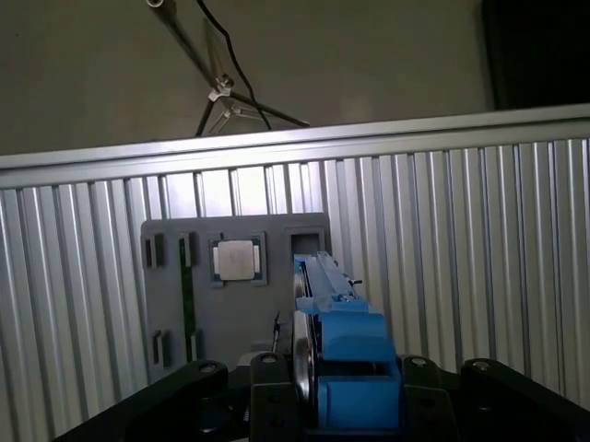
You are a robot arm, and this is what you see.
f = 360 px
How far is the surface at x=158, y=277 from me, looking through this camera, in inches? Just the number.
15.6
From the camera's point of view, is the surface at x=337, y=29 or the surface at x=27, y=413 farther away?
surface at x=337, y=29
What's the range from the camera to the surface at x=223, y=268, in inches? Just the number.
15.1
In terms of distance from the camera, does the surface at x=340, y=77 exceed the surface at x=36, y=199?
yes
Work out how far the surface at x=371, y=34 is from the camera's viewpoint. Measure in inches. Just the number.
45.3
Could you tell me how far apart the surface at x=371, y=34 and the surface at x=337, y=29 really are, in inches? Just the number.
4.2
